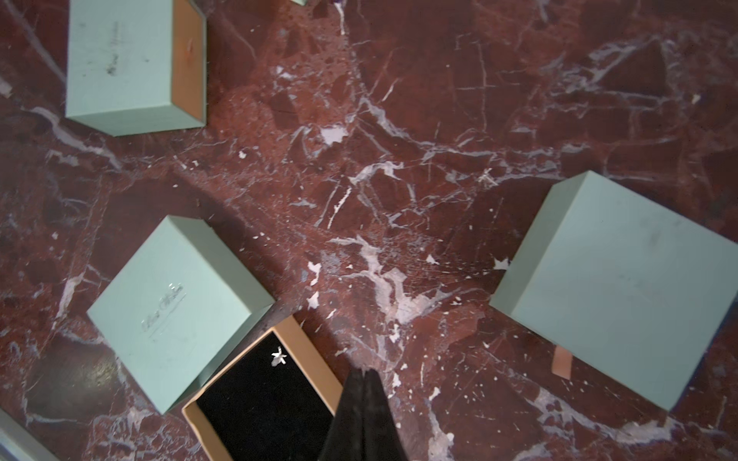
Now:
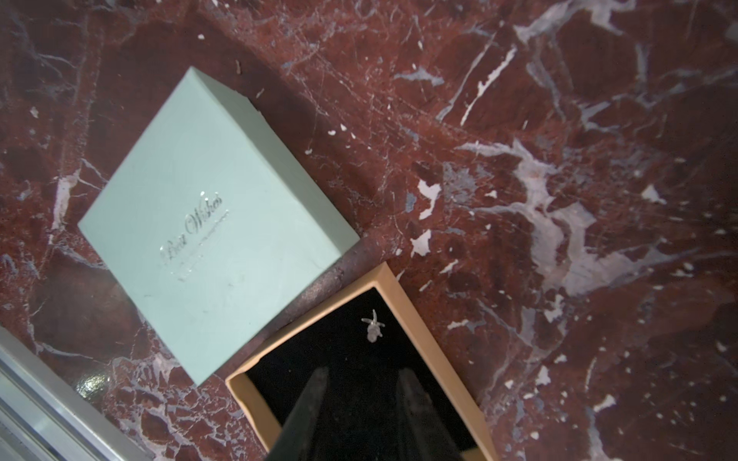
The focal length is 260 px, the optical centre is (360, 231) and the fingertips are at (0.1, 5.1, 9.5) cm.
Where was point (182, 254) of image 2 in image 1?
[156, 323]
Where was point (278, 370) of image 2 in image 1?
[220, 398]
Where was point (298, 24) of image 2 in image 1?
[234, 178]
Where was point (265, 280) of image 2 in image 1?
[207, 334]
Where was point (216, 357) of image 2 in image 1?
[175, 391]
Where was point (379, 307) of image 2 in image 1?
[280, 344]
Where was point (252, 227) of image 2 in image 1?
[200, 302]
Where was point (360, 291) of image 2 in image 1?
[263, 335]
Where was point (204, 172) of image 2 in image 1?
[173, 271]
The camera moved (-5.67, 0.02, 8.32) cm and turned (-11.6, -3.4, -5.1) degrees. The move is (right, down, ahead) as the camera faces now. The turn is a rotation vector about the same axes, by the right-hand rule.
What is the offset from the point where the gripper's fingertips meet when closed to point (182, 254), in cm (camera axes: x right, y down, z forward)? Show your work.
Match in image 1: (156, 323)
Lens distortion: small
With the camera's turn undone = (156, 323) rotated by (11.6, 3.4, 5.1) degrees = (183, 248)
Disparity in y = 248 − 254 = -6 px, too small to triangulate
Depth by eye ≈ 11.1 cm
Right of the camera = (x − centre x) × depth ÷ focal length = (182 − 360) × 11.1 ÷ 260 = -7.6 cm
Down from the camera = (y − centre y) × depth ÷ focal length = (254 − 231) × 11.1 ÷ 260 = 1.0 cm
Offset = (right, down, depth) − fingertips = (-7.6, 1.0, 11.1) − (0.1, 5.1, 9.5) = (-7.7, -4.1, 1.6) cm
Between the fingers? no
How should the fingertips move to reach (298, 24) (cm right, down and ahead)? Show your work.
Match in image 1: (234, 178)
Lens distortion: small
With the camera's turn undone = (234, 178) rotated by (11.6, 3.4, 5.1) degrees = (252, 111)
Disparity in y = 111 − 24 = 87 px
Pixels from centre = 111 − 231 = -120 px
Depth = (focal length × move down − pixels from centre × move ahead) ÷ disparity = (260 × 0.02 − (-120) × 8.32) ÷ 87 = (5.2 − (-998.4)) ÷ 87 = 1003.6 ÷ 87 = 11.5 cm
Right of the camera ≈ -2.7 cm
Down from the camera ≈ -8.6 cm
Offset = (right, down, depth) − fingertips = (-2.7, -8.6, 11.5) − (0.1, 5.1, 9.5) = (-2.8, -13.7, 2.0) cm
Between the fingers? no
